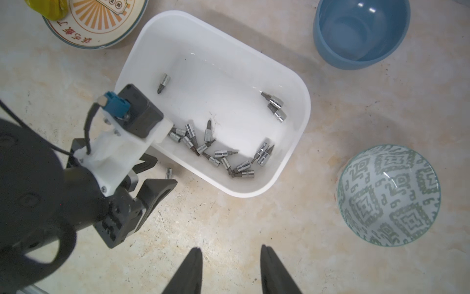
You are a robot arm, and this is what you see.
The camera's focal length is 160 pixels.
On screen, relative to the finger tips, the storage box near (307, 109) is higher.
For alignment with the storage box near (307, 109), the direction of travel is right.
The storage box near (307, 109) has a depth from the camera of 20 cm.
